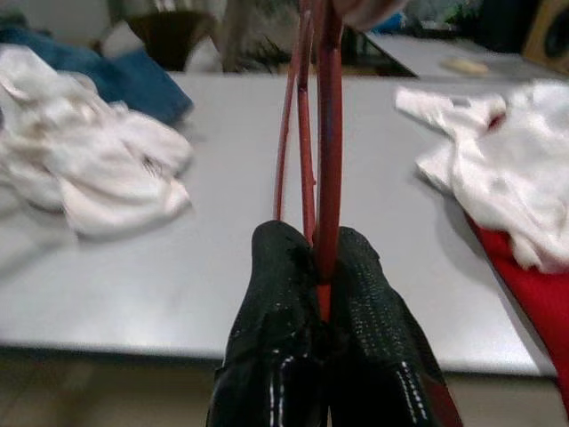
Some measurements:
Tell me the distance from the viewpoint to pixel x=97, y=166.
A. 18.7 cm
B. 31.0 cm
B.
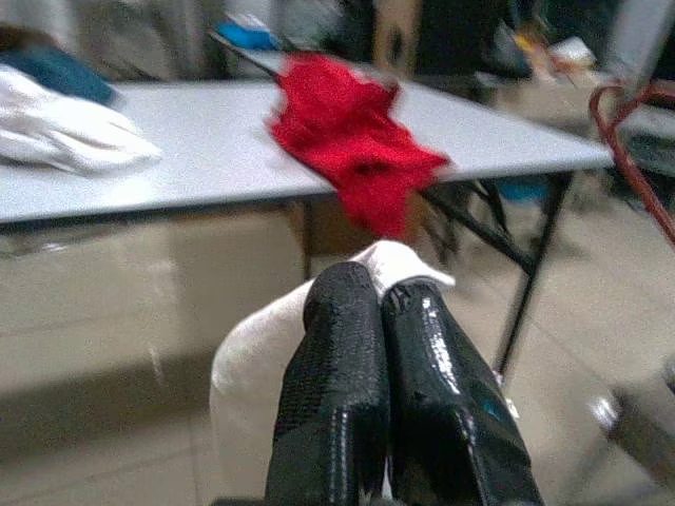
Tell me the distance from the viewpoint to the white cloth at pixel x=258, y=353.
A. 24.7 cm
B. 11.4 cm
B.
